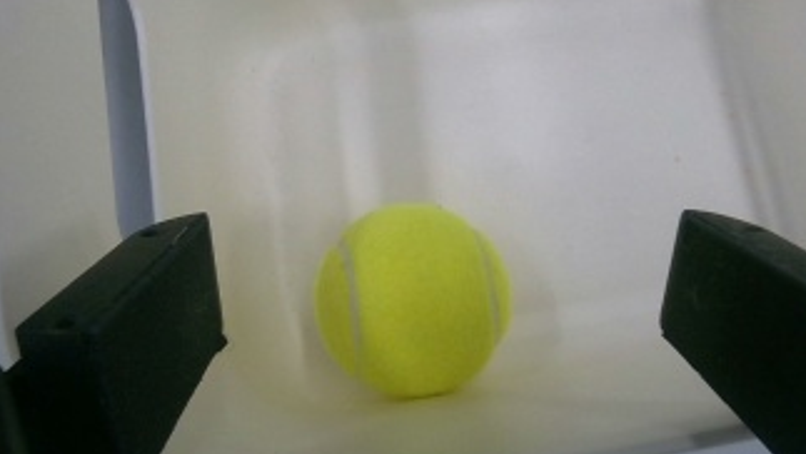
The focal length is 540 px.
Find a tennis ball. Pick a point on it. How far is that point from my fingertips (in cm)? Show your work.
Where the fingertips would meet: at (446, 283), depth ≈ 11.2 cm
Tennis ball: at (415, 298), depth ≈ 17.0 cm
Ahead = object depth - fingertip depth = 17.0 - 11.2 = 5.8 cm
Right of the fingertips ≈ -0.5 cm
Down from the fingertips ≈ 0.8 cm
Total distance = √(ahead² + right² + down²) = √(5.8² + (-0.5)² + 0.8²) = 5.9 cm
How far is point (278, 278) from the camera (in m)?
0.230
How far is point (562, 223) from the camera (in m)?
0.233
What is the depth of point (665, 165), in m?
0.241
